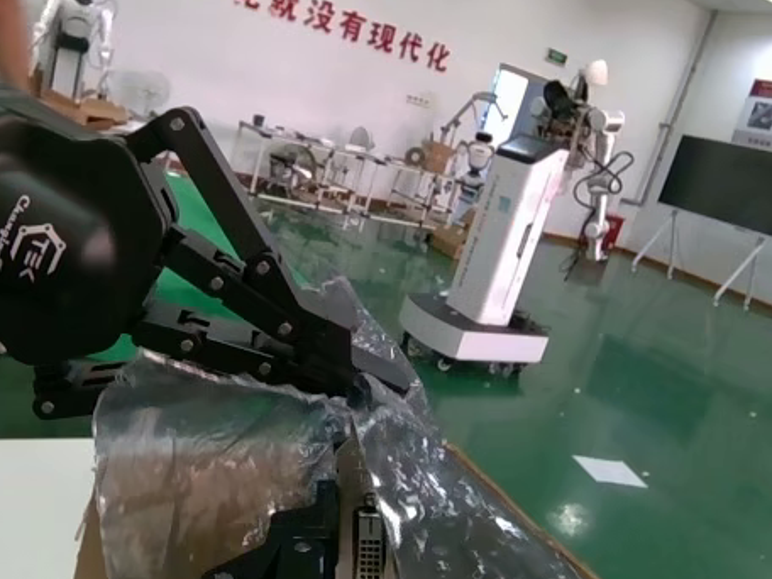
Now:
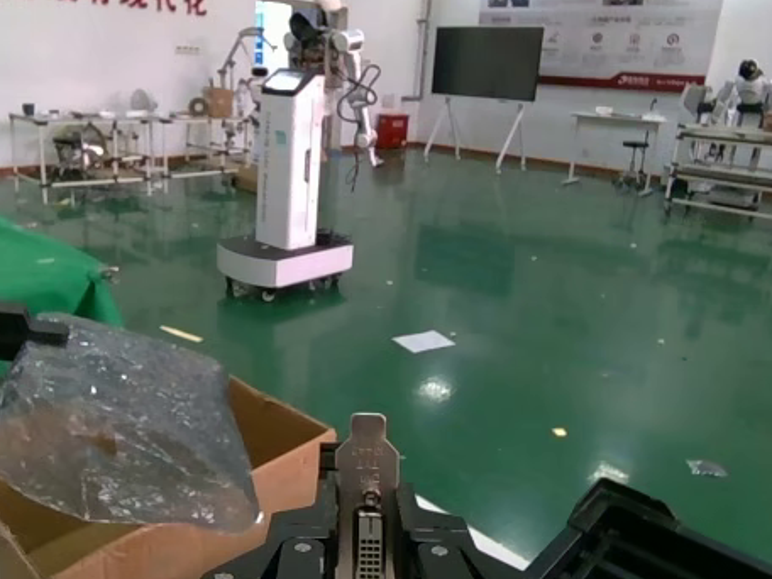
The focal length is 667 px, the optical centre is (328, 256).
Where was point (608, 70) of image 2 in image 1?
out of view
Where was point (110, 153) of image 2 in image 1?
[319, 179]
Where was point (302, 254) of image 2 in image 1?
[491, 332]
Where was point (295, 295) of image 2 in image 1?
[470, 373]
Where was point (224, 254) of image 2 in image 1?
[410, 308]
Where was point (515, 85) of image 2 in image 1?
[760, 216]
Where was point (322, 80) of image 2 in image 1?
[565, 155]
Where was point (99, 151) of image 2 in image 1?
[307, 175]
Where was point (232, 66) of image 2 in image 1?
[457, 126]
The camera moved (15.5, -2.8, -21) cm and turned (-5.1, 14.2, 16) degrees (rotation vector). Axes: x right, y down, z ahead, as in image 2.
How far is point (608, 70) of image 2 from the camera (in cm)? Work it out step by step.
Match in image 1: out of view, so can't triangulate
Estimated depth: about 668.0 cm
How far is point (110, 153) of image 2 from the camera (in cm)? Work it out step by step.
Match in image 1: (319, 179)
Lens distortion: small
With the camera's turn undone = (319, 179) rotated by (5.1, -14.2, -16) degrees = (119, 144)
Shift in x = 119 - 110 = 9 px, too small to triangulate
Estimated depth: about 616.0 cm
